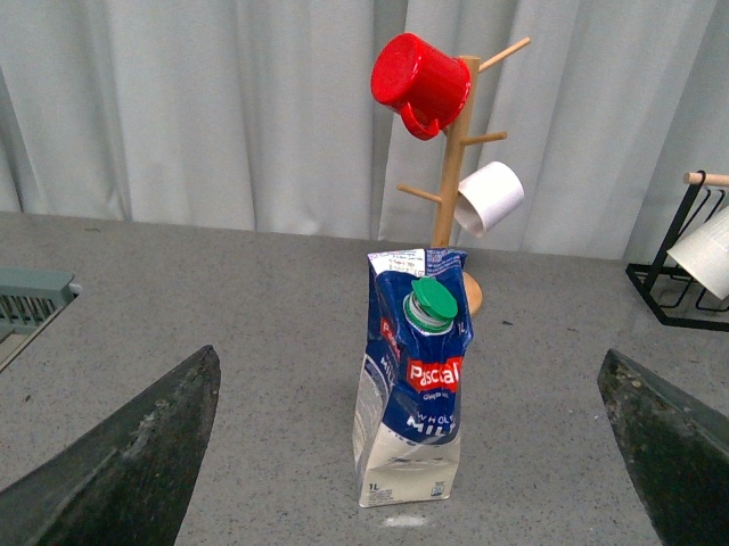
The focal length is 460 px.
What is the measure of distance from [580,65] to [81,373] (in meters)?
0.686

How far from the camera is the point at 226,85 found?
0.617 metres

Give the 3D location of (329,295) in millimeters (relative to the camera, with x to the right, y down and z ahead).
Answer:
(-45, 20, 598)

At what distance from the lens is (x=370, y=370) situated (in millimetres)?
350

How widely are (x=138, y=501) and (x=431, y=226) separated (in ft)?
2.182

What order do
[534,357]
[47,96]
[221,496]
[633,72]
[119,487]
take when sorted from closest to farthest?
1. [119,487]
2. [221,496]
3. [534,357]
4. [633,72]
5. [47,96]

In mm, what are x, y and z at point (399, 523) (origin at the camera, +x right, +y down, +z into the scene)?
(28, 190, 353)

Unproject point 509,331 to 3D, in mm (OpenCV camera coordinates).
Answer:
(178, 63, 556)

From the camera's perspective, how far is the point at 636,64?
567mm

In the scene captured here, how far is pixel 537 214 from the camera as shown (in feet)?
2.277

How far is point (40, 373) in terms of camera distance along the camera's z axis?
0.459 meters

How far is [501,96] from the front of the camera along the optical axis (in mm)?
580

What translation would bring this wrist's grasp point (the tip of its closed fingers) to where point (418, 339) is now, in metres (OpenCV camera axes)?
(0.022, 0.016, 0.165)

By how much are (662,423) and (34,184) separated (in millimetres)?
887

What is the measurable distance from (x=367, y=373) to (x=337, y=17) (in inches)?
17.66

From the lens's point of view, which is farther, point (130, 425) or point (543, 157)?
point (543, 157)

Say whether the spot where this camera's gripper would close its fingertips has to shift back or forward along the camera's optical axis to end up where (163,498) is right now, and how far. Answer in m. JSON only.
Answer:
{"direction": "back", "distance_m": 0.024}

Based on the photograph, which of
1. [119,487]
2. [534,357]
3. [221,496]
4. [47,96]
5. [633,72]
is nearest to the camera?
[119,487]

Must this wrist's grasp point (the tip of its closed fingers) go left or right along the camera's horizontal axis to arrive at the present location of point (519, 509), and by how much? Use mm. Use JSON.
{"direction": "right", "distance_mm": 117}

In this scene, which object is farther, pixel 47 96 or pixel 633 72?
pixel 47 96

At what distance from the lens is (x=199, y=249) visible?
67.6 cm

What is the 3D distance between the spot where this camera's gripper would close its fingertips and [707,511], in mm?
57

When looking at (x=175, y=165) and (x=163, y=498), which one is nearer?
(x=163, y=498)

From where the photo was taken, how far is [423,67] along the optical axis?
0.399m

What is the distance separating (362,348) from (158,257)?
34.2 centimetres

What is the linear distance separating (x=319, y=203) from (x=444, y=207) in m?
0.241

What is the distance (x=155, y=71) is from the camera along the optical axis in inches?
24.13
